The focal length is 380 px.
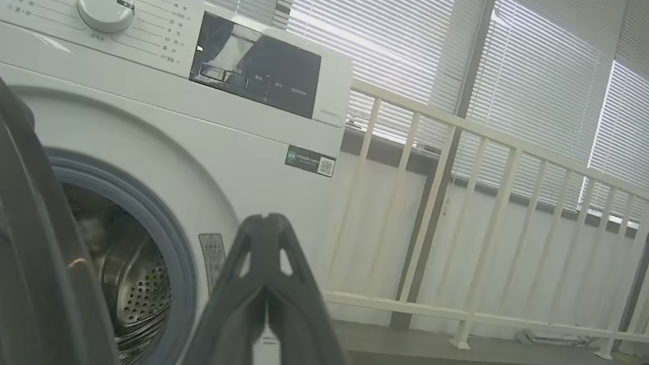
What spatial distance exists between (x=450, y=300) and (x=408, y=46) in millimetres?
1041

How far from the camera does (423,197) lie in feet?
5.208

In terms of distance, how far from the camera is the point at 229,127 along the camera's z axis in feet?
1.350

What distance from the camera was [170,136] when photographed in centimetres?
38.1

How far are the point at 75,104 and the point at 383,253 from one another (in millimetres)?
1349

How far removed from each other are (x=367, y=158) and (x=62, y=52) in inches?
47.64

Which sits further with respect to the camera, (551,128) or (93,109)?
(551,128)

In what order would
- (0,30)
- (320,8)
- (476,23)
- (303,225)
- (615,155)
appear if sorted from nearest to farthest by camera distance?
(0,30)
(303,225)
(320,8)
(476,23)
(615,155)

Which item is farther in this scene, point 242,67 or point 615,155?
point 615,155

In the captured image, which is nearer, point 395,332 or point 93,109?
point 93,109

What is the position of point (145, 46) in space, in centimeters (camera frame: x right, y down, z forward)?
(-18.2, -13.8, 36.4)

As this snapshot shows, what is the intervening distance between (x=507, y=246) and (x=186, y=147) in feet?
5.286

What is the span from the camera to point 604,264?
194.2 centimetres

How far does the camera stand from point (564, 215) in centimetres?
180.5

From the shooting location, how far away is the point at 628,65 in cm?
208.1

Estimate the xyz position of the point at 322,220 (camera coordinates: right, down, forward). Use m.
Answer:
(-0.003, 0.046, 0.474)

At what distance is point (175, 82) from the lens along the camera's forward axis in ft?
1.249

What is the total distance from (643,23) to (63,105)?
106.44 inches

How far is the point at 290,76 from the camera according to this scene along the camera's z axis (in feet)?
1.453

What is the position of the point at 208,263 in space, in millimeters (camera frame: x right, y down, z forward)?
(-131, 92, 430)

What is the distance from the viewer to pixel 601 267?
1.937m

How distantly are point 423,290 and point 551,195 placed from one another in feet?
2.297

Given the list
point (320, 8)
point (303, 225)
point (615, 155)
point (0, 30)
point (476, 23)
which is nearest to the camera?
point (0, 30)
